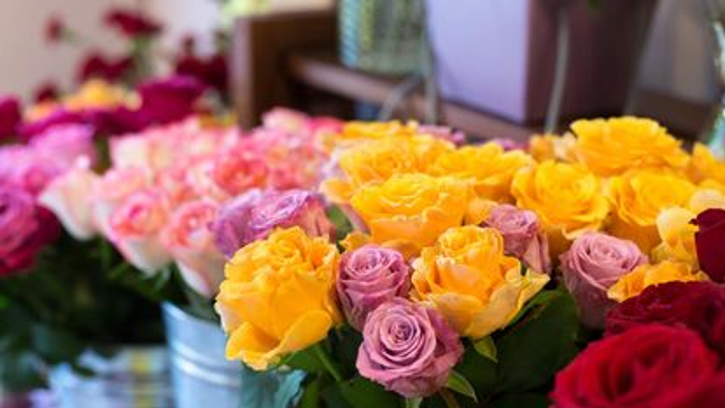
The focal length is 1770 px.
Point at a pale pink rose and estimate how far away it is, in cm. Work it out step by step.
Pixel: (195, 246)
Edge pixels: (186, 204), (207, 296)
Span in pixels = √((207 - 186)² + (296 - 204)²) = 94 px
Actual span ≈ 6.5 cm
Distance = focal length × actual span / span in pixels = 1770 × 6.5 / 94 = 122.4 cm
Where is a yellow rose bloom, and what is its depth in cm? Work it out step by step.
Pixel: (279, 296)
Edge pixels: (240, 358), (316, 239)
Span in pixels = √((316 - 240)² + (358 - 239)²) = 141 px
Actual span ≈ 7.8 cm
Distance = focal length × actual span / span in pixels = 1770 × 7.8 / 141 = 97.9 cm
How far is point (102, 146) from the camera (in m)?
1.554
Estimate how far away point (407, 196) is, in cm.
102.1
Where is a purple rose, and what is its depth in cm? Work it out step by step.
Pixel: (408, 349)
Edge pixels: (365, 331), (454, 365)
Span in pixels = √((454 - 365)² + (365 - 331)²) = 95 px
Actual span ≈ 5.1 cm
Distance = focal length × actual span / span in pixels = 1770 × 5.1 / 95 = 95.0 cm
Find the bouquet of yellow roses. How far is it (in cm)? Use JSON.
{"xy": [454, 312], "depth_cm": 95.9}
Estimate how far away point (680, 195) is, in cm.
107.6
